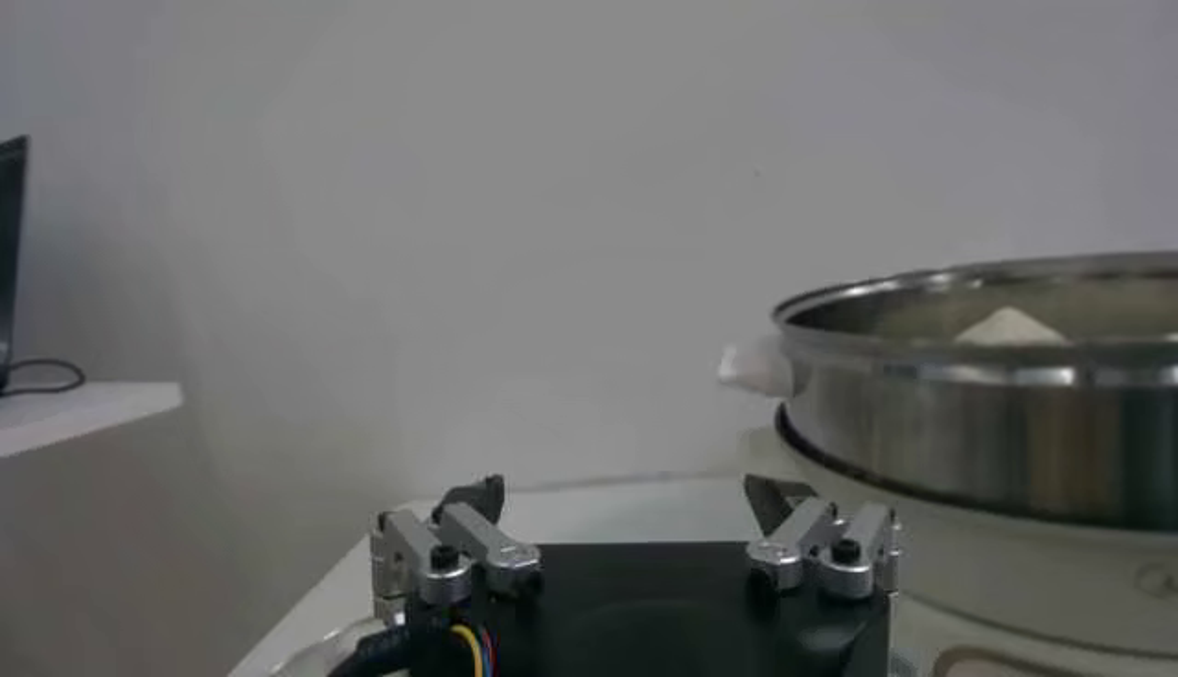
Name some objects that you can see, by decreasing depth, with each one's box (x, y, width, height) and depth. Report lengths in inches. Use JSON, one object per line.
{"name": "white shelf", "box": [0, 383, 182, 75], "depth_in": 16.9}
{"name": "white electric cooker", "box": [790, 451, 388, 226], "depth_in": 10.3}
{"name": "metal steamer pot", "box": [720, 252, 458, 405], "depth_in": 9.3}

